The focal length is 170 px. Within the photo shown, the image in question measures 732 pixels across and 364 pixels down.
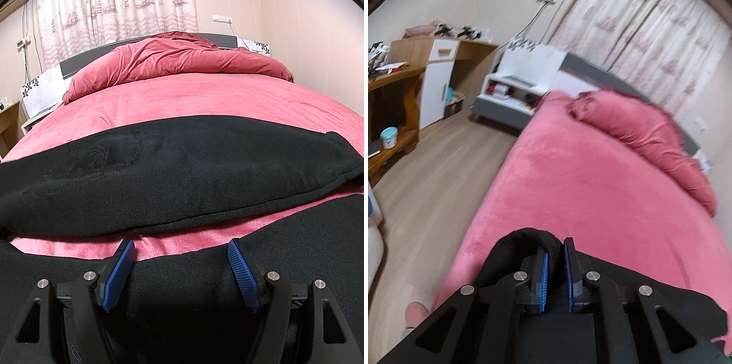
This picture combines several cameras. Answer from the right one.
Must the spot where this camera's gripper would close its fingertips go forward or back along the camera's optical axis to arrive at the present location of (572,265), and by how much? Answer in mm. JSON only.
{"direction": "back", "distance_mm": 47}

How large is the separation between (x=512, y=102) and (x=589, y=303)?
1486 millimetres

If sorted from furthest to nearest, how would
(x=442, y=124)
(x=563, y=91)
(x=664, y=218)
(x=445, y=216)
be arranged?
1. (x=563, y=91)
2. (x=442, y=124)
3. (x=445, y=216)
4. (x=664, y=218)

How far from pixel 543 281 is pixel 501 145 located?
4.136 ft

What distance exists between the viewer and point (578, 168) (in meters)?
0.474

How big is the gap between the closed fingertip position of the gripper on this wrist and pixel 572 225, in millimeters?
189

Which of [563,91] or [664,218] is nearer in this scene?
[664,218]

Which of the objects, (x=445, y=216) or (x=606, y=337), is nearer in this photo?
(x=606, y=337)

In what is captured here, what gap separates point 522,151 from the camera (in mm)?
445

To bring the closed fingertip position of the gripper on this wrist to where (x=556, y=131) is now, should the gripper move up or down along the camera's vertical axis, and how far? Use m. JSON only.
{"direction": "up", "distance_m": 0.230}

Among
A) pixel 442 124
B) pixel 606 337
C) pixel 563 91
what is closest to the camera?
pixel 606 337

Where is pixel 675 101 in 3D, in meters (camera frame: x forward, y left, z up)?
(1.308, -1.277, 0.866)

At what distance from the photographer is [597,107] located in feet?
2.746

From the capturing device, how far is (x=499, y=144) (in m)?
1.234

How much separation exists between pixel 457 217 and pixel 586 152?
614 millimetres

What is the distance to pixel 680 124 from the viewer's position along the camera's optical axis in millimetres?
1434

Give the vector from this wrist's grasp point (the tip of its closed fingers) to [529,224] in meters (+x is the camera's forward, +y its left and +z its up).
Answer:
(0.151, 0.039, -0.025)

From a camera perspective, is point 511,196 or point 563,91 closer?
point 511,196

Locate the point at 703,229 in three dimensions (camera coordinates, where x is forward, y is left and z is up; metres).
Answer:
(0.635, -0.835, -0.240)

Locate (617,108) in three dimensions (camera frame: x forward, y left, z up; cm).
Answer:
(84.7, -36.5, 41.5)

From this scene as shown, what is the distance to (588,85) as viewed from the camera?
134.9 centimetres

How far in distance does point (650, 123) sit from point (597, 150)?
1.884 feet

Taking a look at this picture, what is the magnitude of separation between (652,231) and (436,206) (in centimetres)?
86.0

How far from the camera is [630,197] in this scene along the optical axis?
0.477 metres

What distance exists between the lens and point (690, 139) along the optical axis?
1476 mm

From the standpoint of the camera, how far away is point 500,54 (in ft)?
4.257

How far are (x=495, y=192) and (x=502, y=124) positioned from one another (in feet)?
4.421
